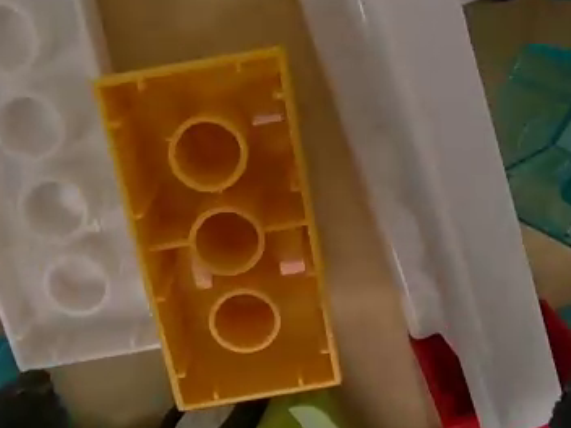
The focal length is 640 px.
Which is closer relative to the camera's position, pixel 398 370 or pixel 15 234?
pixel 15 234

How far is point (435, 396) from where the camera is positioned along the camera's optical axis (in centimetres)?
13.1

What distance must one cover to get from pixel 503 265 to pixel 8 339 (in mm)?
97

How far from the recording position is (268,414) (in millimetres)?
131

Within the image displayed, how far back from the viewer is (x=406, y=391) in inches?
6.00

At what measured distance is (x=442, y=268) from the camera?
101 mm

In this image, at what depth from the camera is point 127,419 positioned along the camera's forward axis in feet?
0.504

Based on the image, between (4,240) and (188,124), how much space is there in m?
0.046

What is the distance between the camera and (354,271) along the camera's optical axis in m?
0.141

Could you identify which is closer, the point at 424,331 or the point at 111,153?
the point at 111,153

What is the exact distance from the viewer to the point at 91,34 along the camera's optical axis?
112 mm

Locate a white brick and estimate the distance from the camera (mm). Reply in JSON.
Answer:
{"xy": [10, 94], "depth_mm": 113}

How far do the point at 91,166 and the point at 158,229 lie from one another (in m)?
0.017

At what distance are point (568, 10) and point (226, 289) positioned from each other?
0.288ft

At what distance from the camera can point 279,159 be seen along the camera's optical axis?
0.120 meters

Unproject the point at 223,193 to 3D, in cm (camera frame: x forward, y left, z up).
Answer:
(11.8, 1.1, 0.4)

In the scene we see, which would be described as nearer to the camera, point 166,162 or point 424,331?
point 166,162

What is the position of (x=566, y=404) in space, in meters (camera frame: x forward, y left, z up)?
(0.092, -0.041, -0.028)
